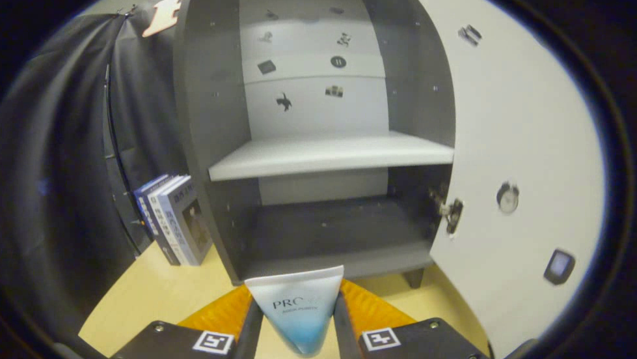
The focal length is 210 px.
Seen from the camera, the yellow table located at column 164, row 296 lies at a depth of fourteen inches.
Measured in 3D, the distance from the grey cabinet located at column 215, row 126 to the white-and-blue tube located at column 298, row 312 is twelve inches.
The distance of the spot at pixel column 244, row 271 from the yellow table located at column 164, row 296 is about twelve inches.
